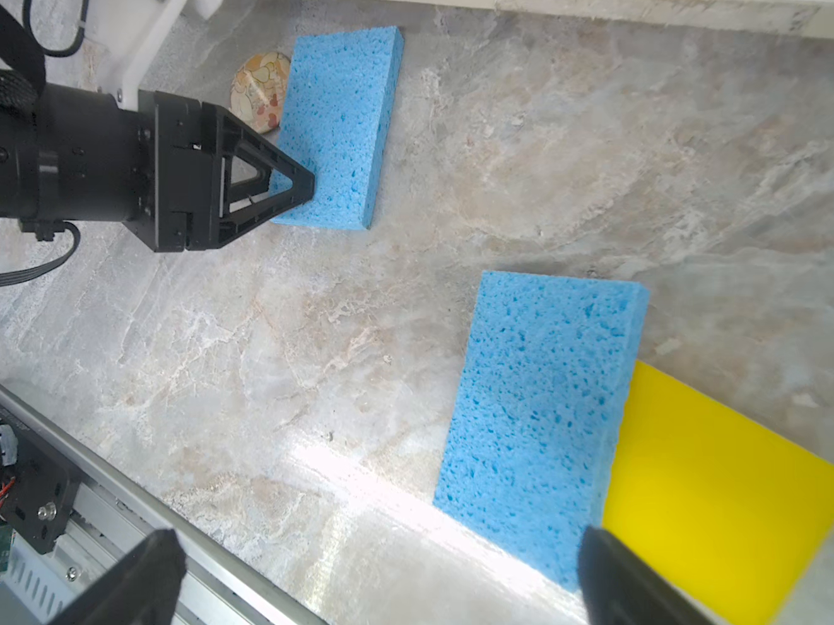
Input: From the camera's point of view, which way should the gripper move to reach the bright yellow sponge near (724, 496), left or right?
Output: Right.
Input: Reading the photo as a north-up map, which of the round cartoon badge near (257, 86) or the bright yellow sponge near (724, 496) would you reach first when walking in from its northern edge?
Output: The round cartoon badge.
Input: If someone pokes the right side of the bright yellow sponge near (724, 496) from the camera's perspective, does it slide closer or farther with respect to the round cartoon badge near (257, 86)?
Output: Closer.
